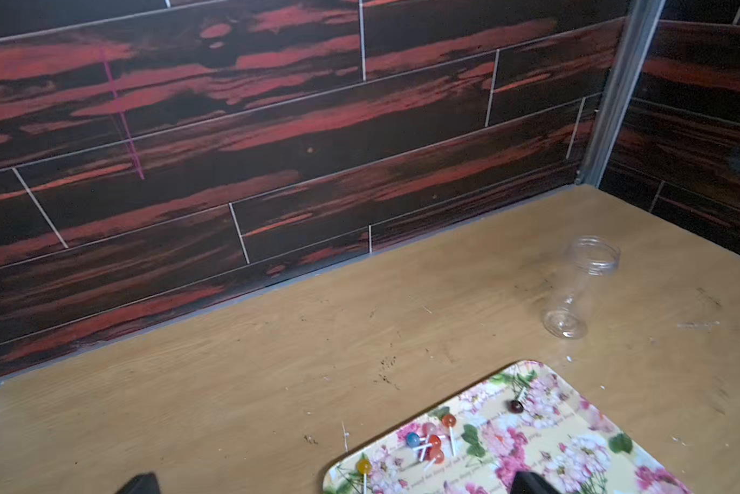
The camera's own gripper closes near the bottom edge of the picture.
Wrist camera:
how far from the candies at (x=429, y=442) are the gripper tips right now
Answer:
roughly 32.9 cm
